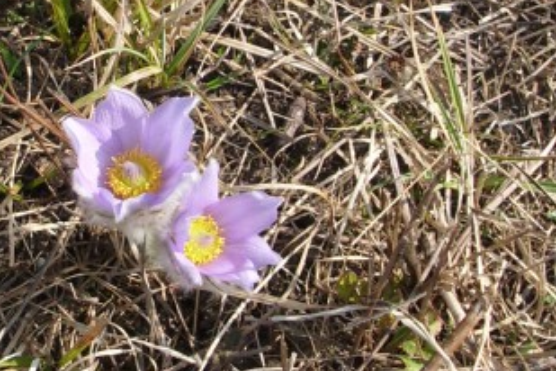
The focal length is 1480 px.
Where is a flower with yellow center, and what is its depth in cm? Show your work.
Pixel: (132, 161)
Edges: (119, 229), (143, 101)
Size in pixels = √((143 - 119)² + (229 - 101)²) = 130 px
Actual size ≈ 4.9 cm
Distance = focal length × actual size / size in pixels = 1480 × 4.9 / 130 = 55.8 cm
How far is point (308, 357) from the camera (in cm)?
58.4
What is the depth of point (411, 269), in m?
0.595
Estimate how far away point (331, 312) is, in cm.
57.5
